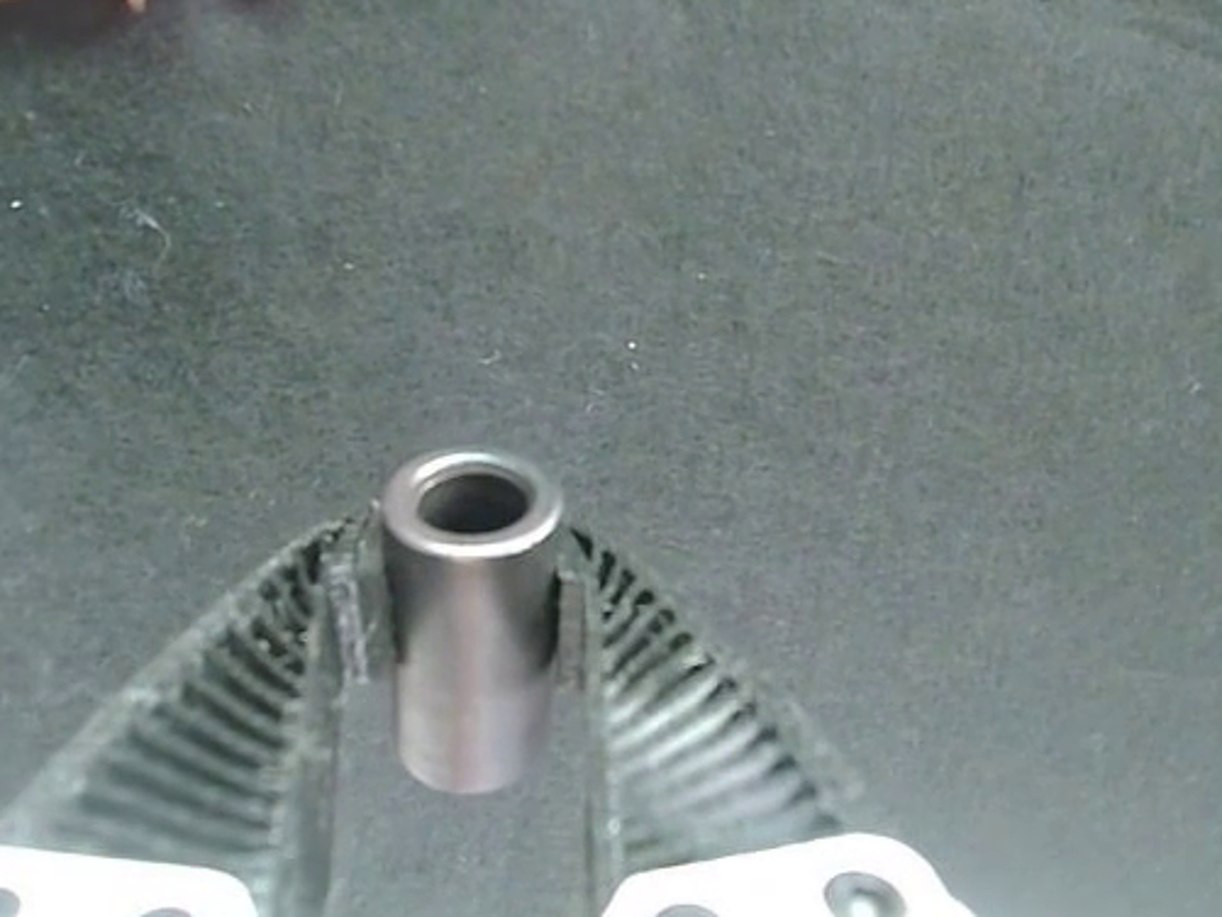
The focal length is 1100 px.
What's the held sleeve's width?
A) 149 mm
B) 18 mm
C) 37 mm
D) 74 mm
B
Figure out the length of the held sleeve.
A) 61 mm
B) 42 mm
B
